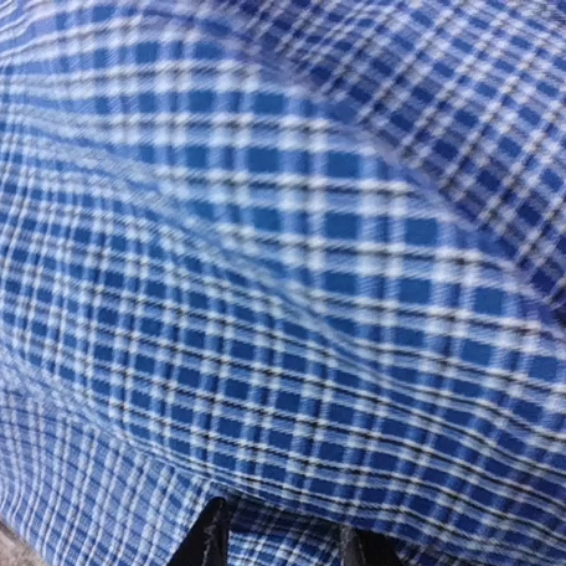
My fingers vs the cloth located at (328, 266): how far apart, left to right? Measure in millimeters. Answer: Roughly 7 mm right.
In this camera frame, is the cloth above or below where the gripper is pointing, i.e. should it move up or down? Answer: Up, in the camera frame.
How far is it, along the gripper's heading, from the fingertips to the cloth? Measure in millimeters. Answer: Approximately 6 mm.
